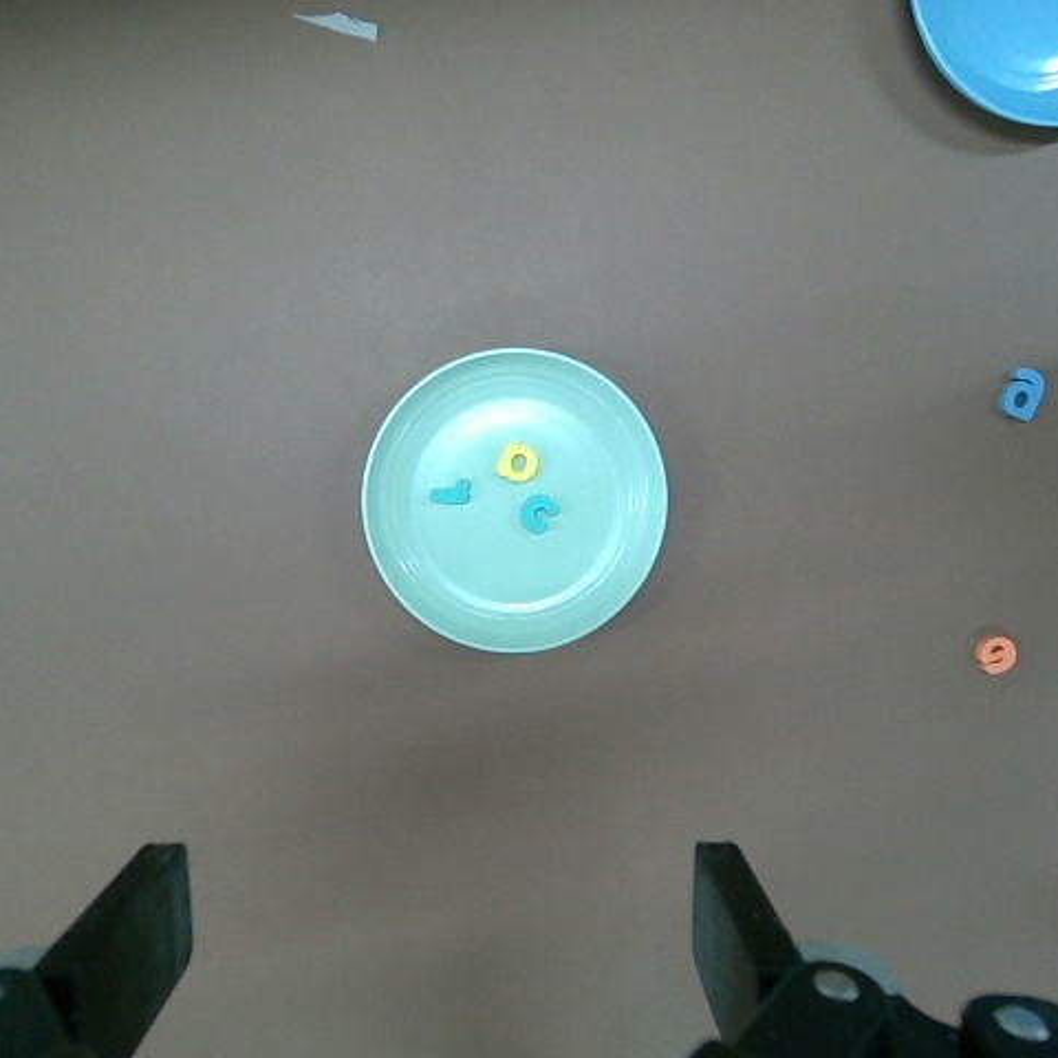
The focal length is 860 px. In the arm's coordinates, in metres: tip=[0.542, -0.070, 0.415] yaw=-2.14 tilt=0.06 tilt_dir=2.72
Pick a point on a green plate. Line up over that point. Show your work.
Green plate: pixel (508, 563)
Where the gripper would land: (478, 543)
Error right in the image ≈ 0.019 m
Error up in the image ≈ -0.014 m
Image right, in the arm's axes = (cos(yaw), sin(yaw)) = (cos(-2.14), sin(-2.14)) = (-0.539, -0.842)
Image up, in the arm's axes = (-sin(yaw), cos(yaw)) = (0.842, -0.539)
Move = error right × image right + error up × image up = 0.019 × (-0.539, -0.842) + (-0.014) × (0.842, -0.539) = (-0.022, -0.008) m
Goal = tip + move = (0.542, -0.070) + (-0.022, -0.008) = (0.520, -0.078) m
Distance to move = √((-0.022)² + (-0.008)²) = 0.023 m
Already lined up (within 0.02 m)? 0.023 ≥ 0.02, so no
